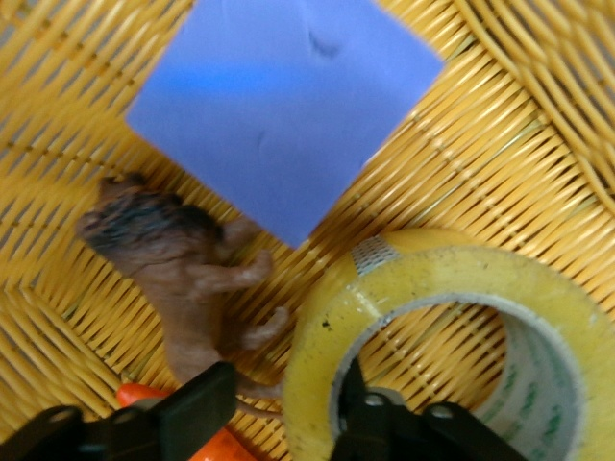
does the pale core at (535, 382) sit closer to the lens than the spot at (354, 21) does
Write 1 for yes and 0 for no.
0
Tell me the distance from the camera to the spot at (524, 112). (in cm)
14.4
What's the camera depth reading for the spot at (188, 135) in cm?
10.0
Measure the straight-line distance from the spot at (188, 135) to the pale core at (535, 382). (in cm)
14.7
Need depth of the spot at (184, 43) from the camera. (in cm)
9.5
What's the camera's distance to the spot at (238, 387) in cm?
15.7
